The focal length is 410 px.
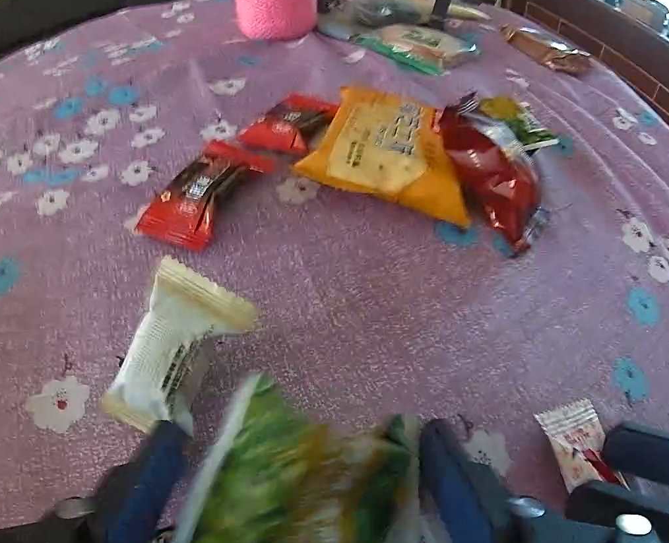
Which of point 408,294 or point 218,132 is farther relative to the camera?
point 218,132

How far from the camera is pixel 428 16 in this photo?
14.78 inches

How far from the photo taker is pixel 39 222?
0.17 m

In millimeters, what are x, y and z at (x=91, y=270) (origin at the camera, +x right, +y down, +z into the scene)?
(-104, -3, 153)

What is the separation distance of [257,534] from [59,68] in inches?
18.96

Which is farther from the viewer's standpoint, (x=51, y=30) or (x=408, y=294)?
(x=51, y=30)

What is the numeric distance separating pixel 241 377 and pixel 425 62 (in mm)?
292

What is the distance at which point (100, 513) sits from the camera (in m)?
0.06

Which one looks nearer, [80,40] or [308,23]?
[308,23]

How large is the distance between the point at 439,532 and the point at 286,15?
393 mm

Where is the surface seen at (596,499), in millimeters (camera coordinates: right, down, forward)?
(75, 60, 83)

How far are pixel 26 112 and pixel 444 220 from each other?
284 mm

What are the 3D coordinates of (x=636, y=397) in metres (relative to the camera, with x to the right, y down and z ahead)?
(0.130, 0.048, 0.131)

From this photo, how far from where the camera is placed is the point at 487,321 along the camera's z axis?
5.94 inches

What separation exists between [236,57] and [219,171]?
18.6cm

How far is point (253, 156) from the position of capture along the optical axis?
0.19 m

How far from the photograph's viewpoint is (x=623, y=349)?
146 mm

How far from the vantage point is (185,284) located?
0.12 metres

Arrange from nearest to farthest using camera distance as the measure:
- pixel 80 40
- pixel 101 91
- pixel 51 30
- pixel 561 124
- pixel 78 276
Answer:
pixel 78 276 < pixel 101 91 < pixel 561 124 < pixel 80 40 < pixel 51 30

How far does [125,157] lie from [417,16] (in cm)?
33.5

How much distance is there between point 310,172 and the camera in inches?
7.09

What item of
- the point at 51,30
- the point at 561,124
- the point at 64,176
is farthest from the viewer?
the point at 51,30

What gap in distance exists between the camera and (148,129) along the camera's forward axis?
22.3 centimetres
